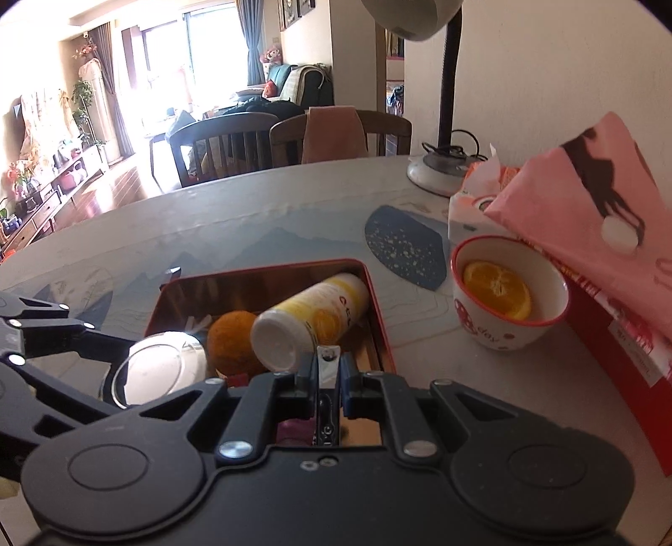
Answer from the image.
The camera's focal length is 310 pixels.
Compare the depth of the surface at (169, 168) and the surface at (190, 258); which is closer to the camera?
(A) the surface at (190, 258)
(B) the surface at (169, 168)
A
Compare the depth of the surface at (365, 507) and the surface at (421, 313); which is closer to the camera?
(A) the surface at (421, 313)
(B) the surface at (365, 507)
B
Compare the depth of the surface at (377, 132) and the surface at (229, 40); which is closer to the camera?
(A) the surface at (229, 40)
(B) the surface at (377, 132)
B
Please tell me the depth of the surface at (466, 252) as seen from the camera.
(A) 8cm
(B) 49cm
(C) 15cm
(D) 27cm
D
